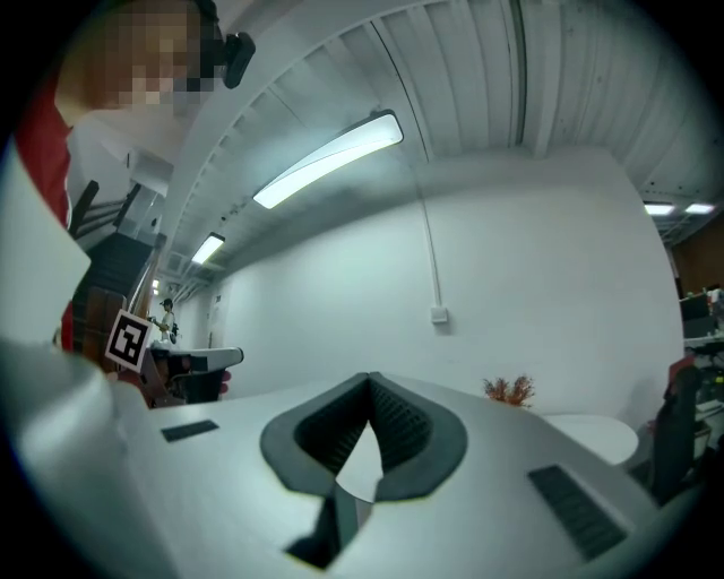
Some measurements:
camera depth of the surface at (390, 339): 1.03 m
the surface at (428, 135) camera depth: 1.02 m
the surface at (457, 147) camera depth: 1.08 m
